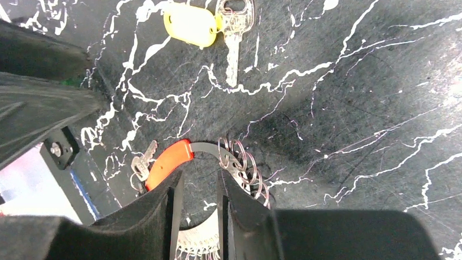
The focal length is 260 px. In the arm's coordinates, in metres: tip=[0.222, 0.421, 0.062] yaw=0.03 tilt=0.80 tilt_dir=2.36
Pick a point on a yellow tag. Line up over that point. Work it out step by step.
Yellow tag: pixel (189, 20)
Where the gripper would land: (235, 152)
Offset right in the image ≈ -0.030 m
Offset up in the image ≈ 0.087 m
Image right, in the arm's axes = (cos(yaw), sin(yaw)) = (cos(0.03), sin(0.03)) = (1.000, 0.030)
Image up, in the arm's axes = (-sin(yaw), cos(yaw)) = (-0.030, 1.000)
Move = offset right × image right + offset up × image up = -0.030 × (1.000, 0.030) + 0.087 × (-0.030, 1.000) = (-0.033, 0.086) m
Target = tip + move = (0.222, 0.421) + (-0.033, 0.086) = (0.189, 0.507) m
Length of the move = √((-0.033)² + 0.086²) = 0.092 m
Already lined up (within 0.02 m)? 0.092 ≥ 0.02, so no
